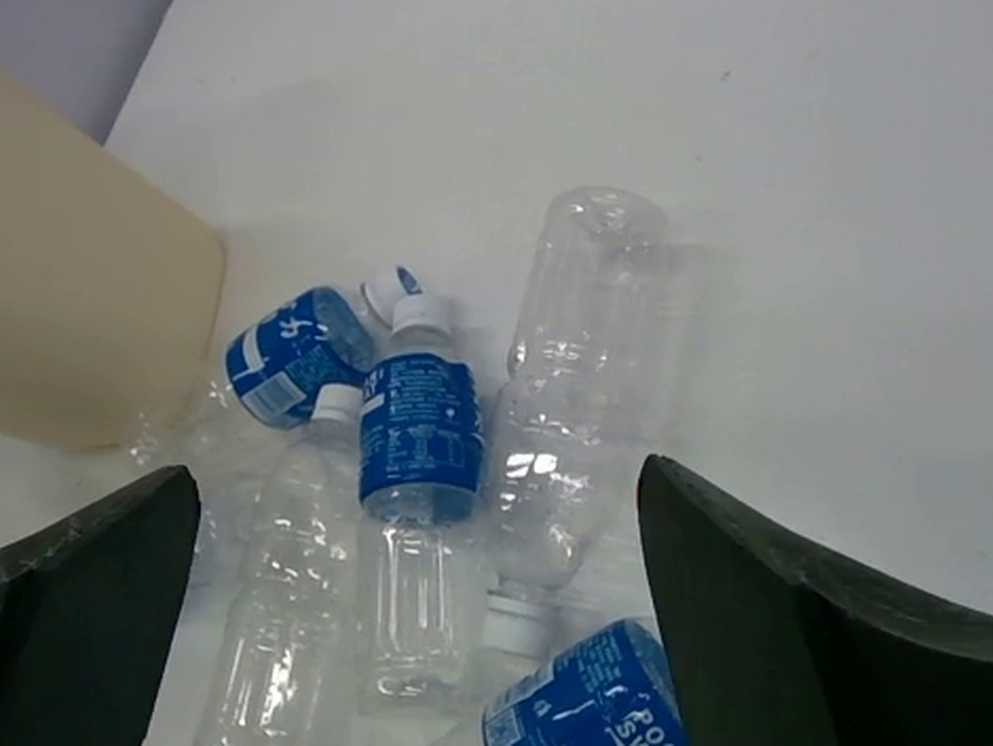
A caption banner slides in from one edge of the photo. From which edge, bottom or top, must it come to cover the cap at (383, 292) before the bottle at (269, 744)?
top

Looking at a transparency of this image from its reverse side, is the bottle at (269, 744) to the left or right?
right

